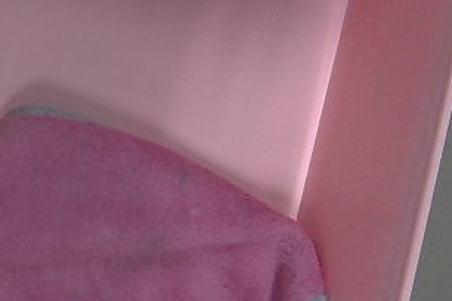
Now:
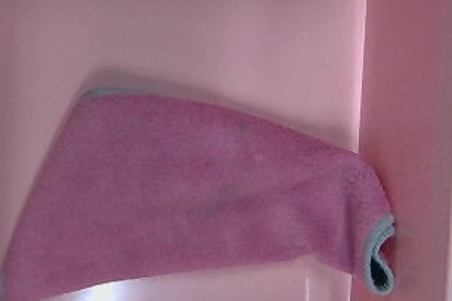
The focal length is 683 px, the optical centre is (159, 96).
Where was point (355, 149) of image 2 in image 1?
[294, 218]
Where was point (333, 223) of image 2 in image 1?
[259, 296]
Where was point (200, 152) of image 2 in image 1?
[131, 194]
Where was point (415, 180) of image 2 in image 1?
[360, 266]
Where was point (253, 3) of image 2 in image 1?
[216, 42]
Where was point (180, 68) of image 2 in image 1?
[126, 97]
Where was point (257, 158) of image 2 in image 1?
[192, 211]
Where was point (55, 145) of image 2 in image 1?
out of view
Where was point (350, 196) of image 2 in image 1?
[284, 270]
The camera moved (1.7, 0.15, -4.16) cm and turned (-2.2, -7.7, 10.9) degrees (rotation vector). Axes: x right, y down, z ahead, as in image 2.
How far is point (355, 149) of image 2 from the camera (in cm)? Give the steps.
In image 1: (294, 218)
Lens distortion: small
Without the rotation = (294, 218) rotated by (2.2, 7.7, -10.9) degrees = (410, 158)
Disparity in x = 410 − 355 = 55 px
Pixels from centre = 410 − 159 = 251 px
Depth = (focal length × move right − pixels from centre × move ahead) / disparity = (683 × 1.7 − 251 × (-4.16)) / 55 = (1161.1 − (-1044.16)) / 55 = 2205.26 / 55 = 40.1 cm
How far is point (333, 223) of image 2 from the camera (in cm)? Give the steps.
In image 1: (259, 296)
Lens distortion: small
Without the rotation = (259, 296) rotated by (2.2, 7.7, -10.9) degrees = (388, 242)
Disparity in x = 388 − 333 = 55 px
Pixels from centre = 388 − 159 = 229 px
Depth = (focal length × move right − pixels from centre × move ahead) / disparity = (683 × 1.7 − 229 × (-4.16)) / 55 = (1161.1 − (-952.64)) / 55 = 2113.74 / 55 = 38.4 cm
